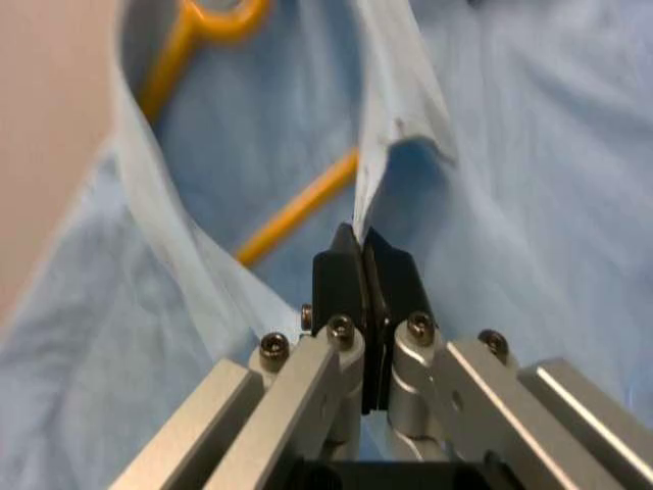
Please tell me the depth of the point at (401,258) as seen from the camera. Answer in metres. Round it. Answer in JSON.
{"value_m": 0.12}

